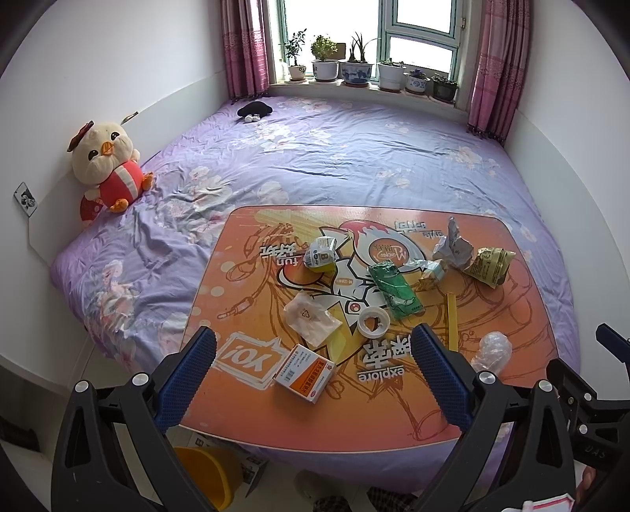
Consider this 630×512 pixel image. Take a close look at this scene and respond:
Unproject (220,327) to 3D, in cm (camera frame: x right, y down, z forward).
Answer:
(-12.2, 8.8, 29.0)

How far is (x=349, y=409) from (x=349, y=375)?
0.135ft

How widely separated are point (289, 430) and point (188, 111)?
5.770 ft

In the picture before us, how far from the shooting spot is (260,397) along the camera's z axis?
0.770ft

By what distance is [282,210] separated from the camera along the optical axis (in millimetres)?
438

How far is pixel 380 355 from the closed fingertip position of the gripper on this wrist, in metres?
0.17

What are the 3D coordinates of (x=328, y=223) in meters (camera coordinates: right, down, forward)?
(0.025, -0.062, 0.408)

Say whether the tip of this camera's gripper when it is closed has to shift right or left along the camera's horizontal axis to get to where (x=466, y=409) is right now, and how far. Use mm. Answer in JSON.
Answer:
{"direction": "right", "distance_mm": 52}

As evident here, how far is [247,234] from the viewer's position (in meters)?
0.40

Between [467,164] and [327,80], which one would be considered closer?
[467,164]

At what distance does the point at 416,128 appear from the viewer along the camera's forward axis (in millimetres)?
1255

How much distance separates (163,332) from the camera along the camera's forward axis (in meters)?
0.52

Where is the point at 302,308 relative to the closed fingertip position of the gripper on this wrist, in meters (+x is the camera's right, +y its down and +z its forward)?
(-0.014, 0.027, 0.167)

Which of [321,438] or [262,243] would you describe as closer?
[321,438]

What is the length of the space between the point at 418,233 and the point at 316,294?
0.678ft

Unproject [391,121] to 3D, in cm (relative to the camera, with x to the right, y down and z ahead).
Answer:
(49.3, -87.8, 130.3)

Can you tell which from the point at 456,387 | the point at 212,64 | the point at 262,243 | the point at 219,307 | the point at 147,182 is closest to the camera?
the point at 456,387

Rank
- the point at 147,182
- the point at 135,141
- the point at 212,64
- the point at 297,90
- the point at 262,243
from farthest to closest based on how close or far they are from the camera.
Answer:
the point at 297,90, the point at 212,64, the point at 135,141, the point at 147,182, the point at 262,243

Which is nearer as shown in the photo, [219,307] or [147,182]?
[219,307]

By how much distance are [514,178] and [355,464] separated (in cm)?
145.9

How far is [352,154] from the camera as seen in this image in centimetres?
104.2

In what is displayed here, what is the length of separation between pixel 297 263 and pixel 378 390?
8.22 inches

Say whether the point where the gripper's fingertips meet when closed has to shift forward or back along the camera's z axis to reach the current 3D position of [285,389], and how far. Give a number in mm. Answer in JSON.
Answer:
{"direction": "forward", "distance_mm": 110}

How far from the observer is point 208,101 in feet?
4.47

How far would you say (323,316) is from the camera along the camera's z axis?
0.29 meters

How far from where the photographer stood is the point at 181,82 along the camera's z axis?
1.08m

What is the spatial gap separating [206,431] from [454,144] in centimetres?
160.6
